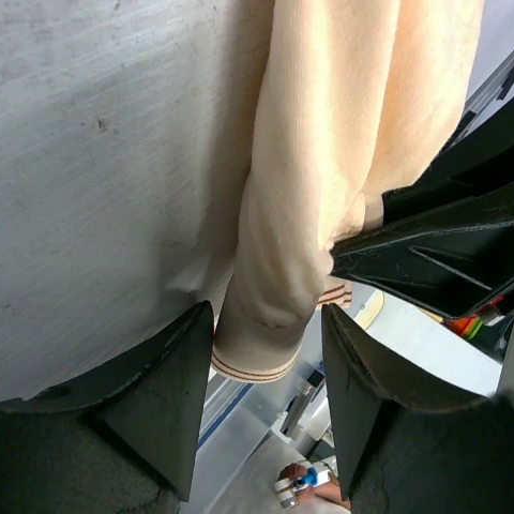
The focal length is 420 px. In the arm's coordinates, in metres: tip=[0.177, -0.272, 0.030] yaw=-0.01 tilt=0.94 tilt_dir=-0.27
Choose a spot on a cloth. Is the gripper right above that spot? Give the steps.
Cloth: pixel (362, 99)
Where the gripper would land: (268, 310)
Offset right in the image ≈ 0.032 m
Offset up in the image ≈ 0.073 m
Image right, in the arm's axes = (cos(yaw), sin(yaw)) = (cos(-0.01), sin(-0.01)) = (1.000, -0.010)
Image up, in the arm's axes = (-sin(yaw), cos(yaw)) = (0.010, 1.000)
Move = offset right * image right + offset up * image up = 0.032 * (1.000, -0.010) + 0.073 * (0.010, 1.000) = (0.033, 0.073) m
New position = tip + move = (0.177, -0.272) + (0.033, 0.073) = (0.210, -0.199) m
Distance to move = sqrt(0.033^2 + 0.073^2) = 0.080 m
Lined up (within 0.02 m)? 0.080 >= 0.02, so no
